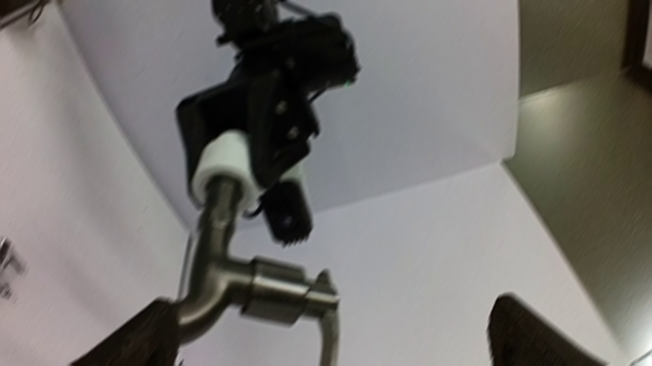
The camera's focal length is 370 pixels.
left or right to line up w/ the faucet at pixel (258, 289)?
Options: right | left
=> left
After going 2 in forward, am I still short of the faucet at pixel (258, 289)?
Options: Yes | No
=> No
